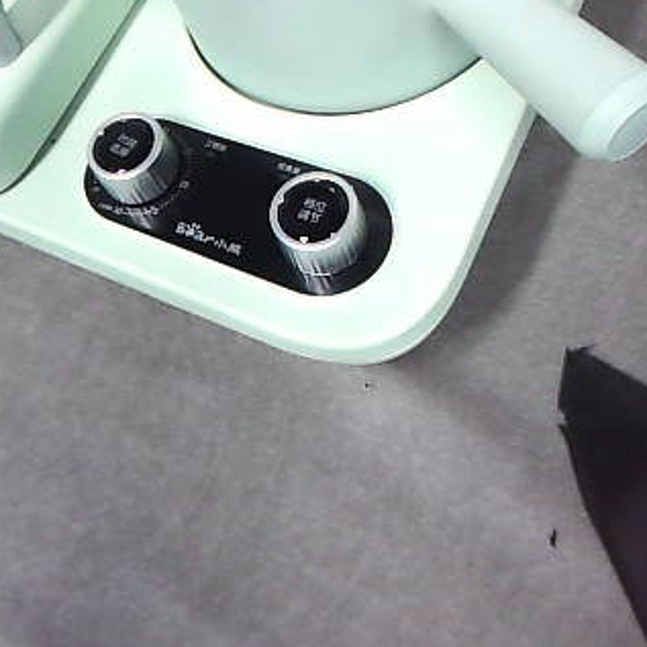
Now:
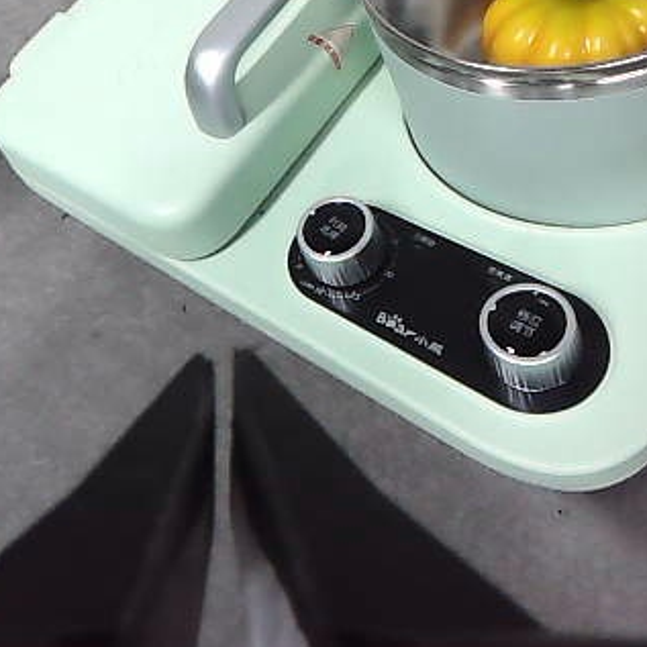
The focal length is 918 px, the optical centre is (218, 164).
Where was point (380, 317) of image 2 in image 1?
[179, 227]
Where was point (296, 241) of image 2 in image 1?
[89, 164]
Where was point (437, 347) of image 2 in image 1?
[236, 248]
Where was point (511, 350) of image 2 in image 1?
[302, 239]
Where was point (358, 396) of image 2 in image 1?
[173, 310]
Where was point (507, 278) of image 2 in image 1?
[294, 171]
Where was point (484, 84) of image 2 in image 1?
out of view
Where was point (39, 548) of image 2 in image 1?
on the gripper
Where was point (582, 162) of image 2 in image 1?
[349, 46]
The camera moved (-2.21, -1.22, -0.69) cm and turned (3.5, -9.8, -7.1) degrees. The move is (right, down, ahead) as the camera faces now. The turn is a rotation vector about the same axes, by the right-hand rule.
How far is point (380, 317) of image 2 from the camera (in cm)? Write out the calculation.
In image 1: (179, 227)
Lens distortion: small
With the camera's turn undone = (179, 227) rotated by (-3.5, 9.8, 7.1) degrees = (325, 289)
Disparity in x = 325 - 380 = -55 px
Pixels from centre = 325 - 218 = 107 px
Depth = (focal length * move right - pixels from centre * move ahead) / disparity = (918 * (-2.21) - 107 * (-0.69)) / (-55) = (-2028.78 - (-73.83)) / (-55) = -1954.95 / (-55) = 35.5 cm
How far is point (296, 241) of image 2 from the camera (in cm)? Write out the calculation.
In image 1: (89, 164)
Lens distortion: small
With the camera's turn undone = (89, 164) rotated by (-3.5, 9.8, 7.1) degrees = (244, 214)
Disparity in x = 244 - 296 = -52 px
Pixels from centre = 244 - 218 = 26 px
Depth = (focal length * move right - pixels from centre * move ahead) / disparity = (918 * (-2.21) - 26 * (-0.69)) / (-52) = (-2028.78 - (-17.94)) / (-52) = -2010.84 / (-52) = 38.7 cm
